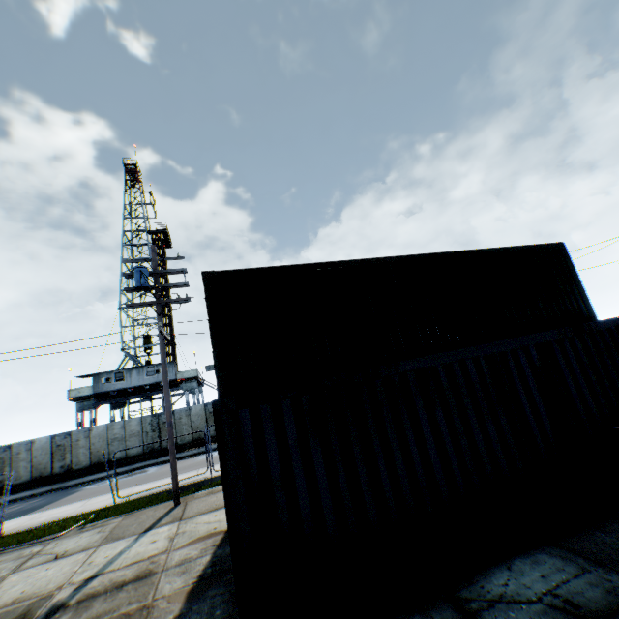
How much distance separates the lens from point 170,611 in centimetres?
488

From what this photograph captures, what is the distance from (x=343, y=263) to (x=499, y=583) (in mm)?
6675

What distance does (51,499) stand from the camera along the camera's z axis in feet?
58.2

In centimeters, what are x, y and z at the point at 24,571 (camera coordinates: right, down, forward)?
(-712, 654, 773)

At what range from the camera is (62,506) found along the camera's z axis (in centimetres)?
1434

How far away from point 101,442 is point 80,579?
21.4 meters

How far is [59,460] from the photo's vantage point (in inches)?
913

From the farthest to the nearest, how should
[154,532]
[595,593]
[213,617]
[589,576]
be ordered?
[154,532] > [213,617] > [589,576] > [595,593]

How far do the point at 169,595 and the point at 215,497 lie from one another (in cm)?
546

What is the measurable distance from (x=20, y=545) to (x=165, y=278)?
3144 centimetres

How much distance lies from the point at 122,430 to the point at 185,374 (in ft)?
25.7

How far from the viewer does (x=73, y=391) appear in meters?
27.7

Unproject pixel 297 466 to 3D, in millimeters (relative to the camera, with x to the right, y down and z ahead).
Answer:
(-162, 2103, 4141)

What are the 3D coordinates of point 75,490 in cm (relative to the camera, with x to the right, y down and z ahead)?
(-1427, 1108, 1891)

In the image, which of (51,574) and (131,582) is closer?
(131,582)

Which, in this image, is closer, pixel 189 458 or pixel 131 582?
pixel 131 582

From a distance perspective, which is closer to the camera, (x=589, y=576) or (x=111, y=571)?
(x=589, y=576)

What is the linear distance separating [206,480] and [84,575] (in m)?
7.16

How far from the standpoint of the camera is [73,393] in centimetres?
2762

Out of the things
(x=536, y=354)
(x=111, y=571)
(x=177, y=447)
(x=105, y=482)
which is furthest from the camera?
(x=177, y=447)

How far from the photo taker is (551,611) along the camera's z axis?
11.3ft

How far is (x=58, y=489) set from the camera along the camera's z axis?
66.9 feet

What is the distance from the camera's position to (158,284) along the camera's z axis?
12477 millimetres
